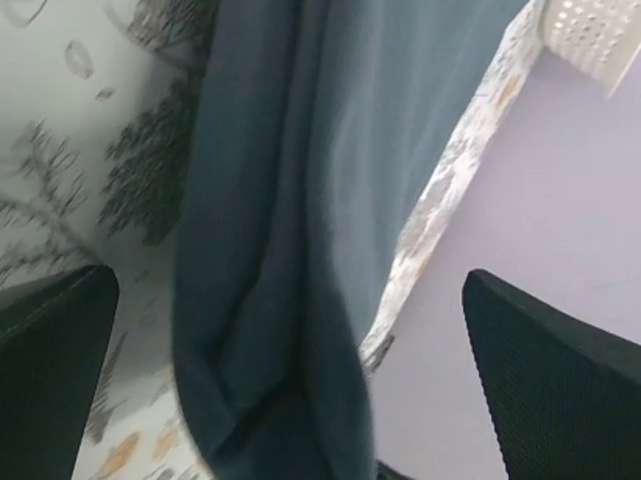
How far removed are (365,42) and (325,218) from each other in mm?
38

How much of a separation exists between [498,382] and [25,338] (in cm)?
9.1

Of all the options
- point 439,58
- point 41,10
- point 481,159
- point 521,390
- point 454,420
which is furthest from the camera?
point 454,420

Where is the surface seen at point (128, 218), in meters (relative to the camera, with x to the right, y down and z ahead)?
(-0.047, -0.005, 0.148)

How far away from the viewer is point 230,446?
148 millimetres

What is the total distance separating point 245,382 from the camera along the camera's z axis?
14.4 cm

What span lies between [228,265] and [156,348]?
0.076m

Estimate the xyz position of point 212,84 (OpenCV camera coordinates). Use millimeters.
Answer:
(-23, -33, 127)

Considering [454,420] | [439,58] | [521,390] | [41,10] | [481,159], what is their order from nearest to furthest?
[41,10]
[521,390]
[439,58]
[481,159]
[454,420]

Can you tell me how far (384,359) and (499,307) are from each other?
2.513ft

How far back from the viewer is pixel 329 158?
12.8 centimetres

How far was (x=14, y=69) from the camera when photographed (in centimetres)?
9.6

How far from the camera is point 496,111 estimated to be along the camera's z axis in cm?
62.5

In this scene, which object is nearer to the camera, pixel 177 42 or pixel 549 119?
pixel 177 42

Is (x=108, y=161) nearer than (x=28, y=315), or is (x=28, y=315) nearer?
(x=28, y=315)

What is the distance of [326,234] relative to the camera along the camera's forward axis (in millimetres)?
132

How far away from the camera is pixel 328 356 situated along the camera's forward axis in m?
0.136

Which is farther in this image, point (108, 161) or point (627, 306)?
point (627, 306)

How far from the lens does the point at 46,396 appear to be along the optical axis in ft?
0.363

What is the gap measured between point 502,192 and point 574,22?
265mm

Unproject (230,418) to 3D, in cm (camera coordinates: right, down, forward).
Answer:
(-2.2, 4.2, 14.6)

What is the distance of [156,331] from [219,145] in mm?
87

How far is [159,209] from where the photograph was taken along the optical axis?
0.158 metres
